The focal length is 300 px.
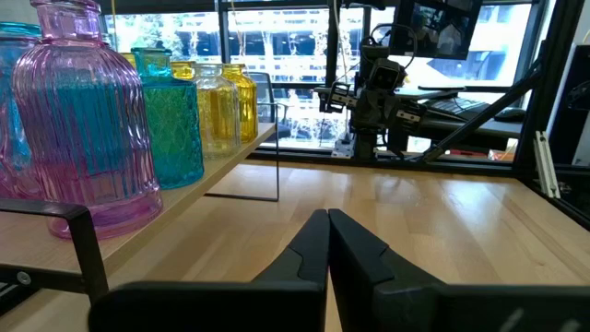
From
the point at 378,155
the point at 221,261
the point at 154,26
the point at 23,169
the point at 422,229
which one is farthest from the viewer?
the point at 154,26

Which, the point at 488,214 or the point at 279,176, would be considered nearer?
the point at 488,214

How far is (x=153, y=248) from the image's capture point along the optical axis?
41.1cm

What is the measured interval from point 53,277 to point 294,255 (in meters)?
0.174

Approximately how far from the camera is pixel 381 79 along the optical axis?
556mm

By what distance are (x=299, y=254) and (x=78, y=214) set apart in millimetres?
157

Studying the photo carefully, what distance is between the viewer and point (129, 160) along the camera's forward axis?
0.216m

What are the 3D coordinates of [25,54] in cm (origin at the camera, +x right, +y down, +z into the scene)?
(-17.9, -7.5, 19.4)

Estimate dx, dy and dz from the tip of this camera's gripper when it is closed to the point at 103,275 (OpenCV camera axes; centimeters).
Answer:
(-12.4, 4.3, 6.4)

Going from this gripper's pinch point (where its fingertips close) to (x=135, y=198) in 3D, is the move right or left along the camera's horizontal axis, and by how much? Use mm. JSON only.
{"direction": "left", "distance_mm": 130}

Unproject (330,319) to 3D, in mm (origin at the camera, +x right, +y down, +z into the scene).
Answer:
(33, 152, 300)

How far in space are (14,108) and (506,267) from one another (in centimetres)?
54.0

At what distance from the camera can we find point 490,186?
0.627m

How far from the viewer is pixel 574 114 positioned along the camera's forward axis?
1.002 m

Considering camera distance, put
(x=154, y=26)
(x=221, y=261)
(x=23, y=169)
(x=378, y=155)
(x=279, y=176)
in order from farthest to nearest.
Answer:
(x=154, y=26) → (x=378, y=155) → (x=279, y=176) → (x=221, y=261) → (x=23, y=169)

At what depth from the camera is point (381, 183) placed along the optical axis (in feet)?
2.094

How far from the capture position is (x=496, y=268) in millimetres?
374

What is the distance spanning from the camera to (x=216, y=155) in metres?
0.356

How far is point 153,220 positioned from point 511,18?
6.987 ft

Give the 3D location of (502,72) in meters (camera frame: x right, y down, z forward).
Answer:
(1.209, -0.571, 1.740)

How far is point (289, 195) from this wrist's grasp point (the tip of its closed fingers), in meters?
0.471

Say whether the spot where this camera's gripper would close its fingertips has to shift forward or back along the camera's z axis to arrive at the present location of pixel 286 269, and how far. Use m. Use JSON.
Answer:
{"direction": "back", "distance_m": 0.047}

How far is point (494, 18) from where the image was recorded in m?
1.670

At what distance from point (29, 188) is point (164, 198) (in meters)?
0.105

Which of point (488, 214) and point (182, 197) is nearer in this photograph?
point (182, 197)

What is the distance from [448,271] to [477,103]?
569 millimetres
